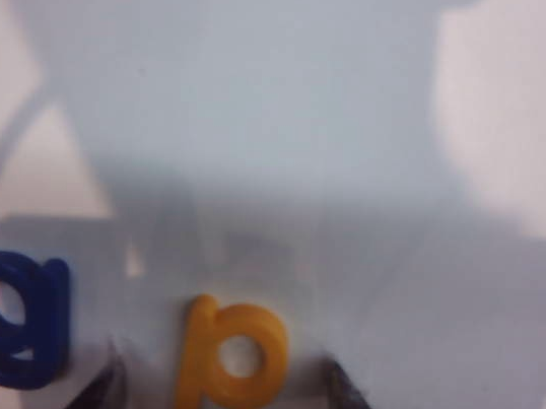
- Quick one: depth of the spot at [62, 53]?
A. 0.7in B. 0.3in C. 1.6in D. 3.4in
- D
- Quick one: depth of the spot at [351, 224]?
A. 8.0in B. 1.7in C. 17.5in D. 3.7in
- D
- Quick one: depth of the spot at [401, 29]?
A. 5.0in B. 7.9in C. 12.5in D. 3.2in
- D
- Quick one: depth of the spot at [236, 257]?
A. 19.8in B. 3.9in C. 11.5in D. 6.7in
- B
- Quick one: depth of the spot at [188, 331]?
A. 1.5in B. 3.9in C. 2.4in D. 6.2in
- B
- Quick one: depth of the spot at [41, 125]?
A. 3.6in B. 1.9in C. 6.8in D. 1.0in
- A
